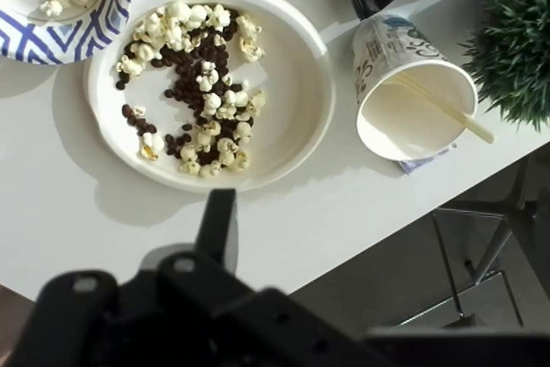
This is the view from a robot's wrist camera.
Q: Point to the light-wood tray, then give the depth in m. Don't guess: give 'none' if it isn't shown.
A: none
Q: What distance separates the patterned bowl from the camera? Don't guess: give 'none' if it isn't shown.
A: ~0.447m
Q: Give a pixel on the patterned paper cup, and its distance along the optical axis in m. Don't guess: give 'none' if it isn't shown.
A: x=380, y=55, 0.418m
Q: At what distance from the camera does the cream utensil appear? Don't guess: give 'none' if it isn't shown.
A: ~0.414m
